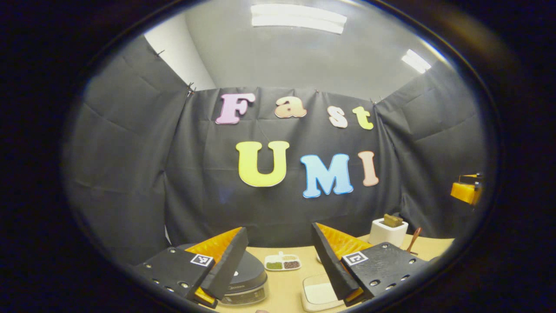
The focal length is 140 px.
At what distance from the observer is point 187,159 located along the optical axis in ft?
2.603

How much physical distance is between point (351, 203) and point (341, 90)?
2.375 meters

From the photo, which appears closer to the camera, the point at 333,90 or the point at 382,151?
the point at 382,151

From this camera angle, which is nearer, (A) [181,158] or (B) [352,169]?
(A) [181,158]

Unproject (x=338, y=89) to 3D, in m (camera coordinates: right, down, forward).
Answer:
(1.163, -1.496, 2.144)

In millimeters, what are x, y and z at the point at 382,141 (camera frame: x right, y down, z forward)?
(968, -184, 1000)

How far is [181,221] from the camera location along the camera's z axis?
634mm

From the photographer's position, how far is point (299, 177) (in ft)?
2.901

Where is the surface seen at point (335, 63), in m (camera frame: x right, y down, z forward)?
(0.931, -1.740, 1.584)

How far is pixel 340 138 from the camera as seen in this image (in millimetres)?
984

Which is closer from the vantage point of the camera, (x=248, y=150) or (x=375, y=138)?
(x=248, y=150)

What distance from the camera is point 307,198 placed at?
2.771 ft

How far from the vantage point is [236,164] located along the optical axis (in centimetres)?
85.8

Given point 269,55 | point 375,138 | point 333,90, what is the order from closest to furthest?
point 375,138
point 269,55
point 333,90

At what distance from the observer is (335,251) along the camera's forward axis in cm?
7.7

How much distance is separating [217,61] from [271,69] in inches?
38.84

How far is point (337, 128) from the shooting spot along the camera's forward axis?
101.2cm

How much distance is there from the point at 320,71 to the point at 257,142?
77.96 inches

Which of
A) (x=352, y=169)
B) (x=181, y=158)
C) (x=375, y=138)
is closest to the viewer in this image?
(x=181, y=158)

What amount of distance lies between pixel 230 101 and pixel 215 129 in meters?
0.324

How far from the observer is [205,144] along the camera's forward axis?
87.0 centimetres

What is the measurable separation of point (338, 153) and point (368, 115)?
0.663 meters

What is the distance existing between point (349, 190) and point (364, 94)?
97.44 inches
